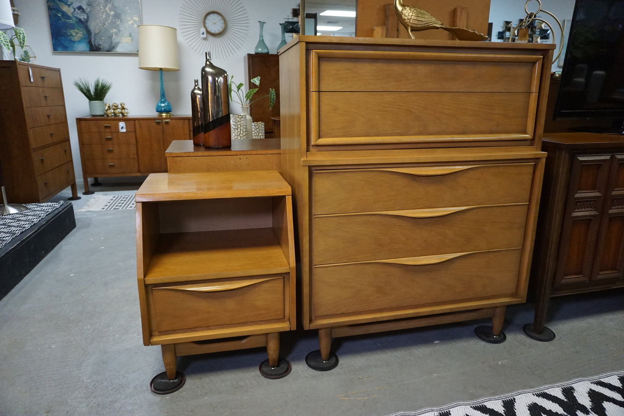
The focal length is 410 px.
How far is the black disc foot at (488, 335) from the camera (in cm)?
164.6
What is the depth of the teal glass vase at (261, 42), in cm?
423.8
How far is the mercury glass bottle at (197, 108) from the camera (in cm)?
168.5
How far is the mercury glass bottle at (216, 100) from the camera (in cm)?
163.2
